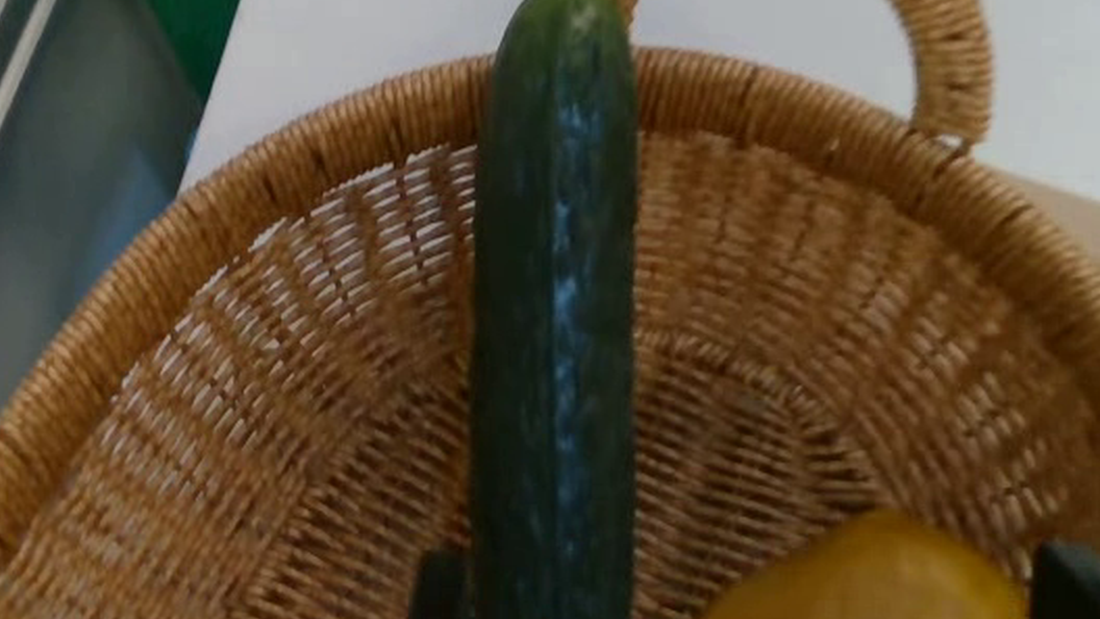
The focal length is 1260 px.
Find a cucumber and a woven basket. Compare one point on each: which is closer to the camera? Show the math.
Cucumber: at (557, 159), depth ≈ 29.2 cm
Woven basket: at (201, 507), depth ≈ 34.1 cm
Depths: 29.2 < 34.1
Closer: cucumber
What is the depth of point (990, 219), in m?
0.30
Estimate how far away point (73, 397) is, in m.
0.30
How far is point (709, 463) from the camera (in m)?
0.34
